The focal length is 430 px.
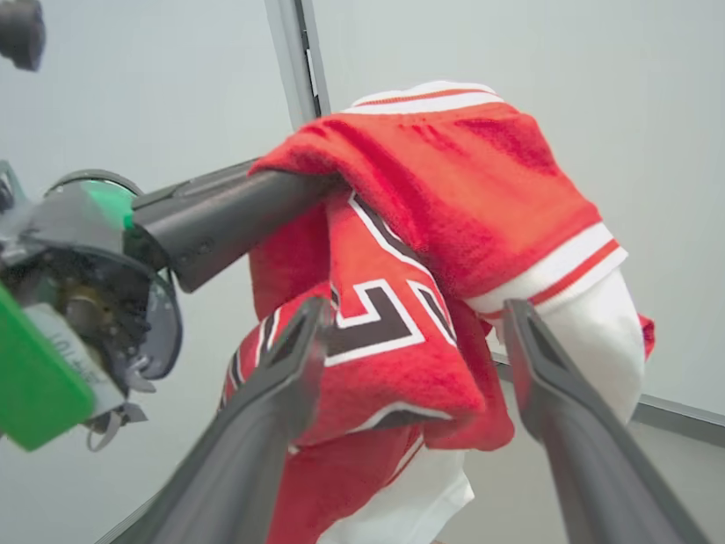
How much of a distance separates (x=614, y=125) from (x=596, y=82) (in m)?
0.059

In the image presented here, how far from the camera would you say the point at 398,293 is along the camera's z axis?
124mm

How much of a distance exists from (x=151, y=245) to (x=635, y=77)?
568mm

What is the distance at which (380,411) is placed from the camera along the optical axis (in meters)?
0.116

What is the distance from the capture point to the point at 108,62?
50.6 cm

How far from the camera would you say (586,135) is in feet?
1.794

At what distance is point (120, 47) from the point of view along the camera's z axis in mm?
512

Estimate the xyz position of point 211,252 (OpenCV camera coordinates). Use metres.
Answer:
(-0.052, -0.007, 0.155)

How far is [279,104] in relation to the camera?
0.687 metres

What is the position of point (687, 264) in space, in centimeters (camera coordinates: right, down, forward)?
(42.7, -0.9, 52.8)

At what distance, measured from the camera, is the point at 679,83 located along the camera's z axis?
462 millimetres

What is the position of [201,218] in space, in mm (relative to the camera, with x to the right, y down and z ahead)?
(-54, -18, 152)

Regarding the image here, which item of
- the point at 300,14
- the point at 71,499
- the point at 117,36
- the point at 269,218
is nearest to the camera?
the point at 269,218

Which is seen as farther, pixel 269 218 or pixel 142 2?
pixel 142 2

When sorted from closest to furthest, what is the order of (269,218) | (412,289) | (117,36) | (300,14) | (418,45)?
(412,289), (269,218), (117,36), (418,45), (300,14)

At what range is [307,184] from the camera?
0.160m

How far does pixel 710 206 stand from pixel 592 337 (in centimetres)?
51.5

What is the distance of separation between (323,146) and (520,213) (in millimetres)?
68

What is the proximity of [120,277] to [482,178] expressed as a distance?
123 mm

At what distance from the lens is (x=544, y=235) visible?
129mm

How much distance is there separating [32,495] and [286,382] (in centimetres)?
62.9

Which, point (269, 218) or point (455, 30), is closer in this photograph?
point (269, 218)

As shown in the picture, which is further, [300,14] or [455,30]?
[300,14]
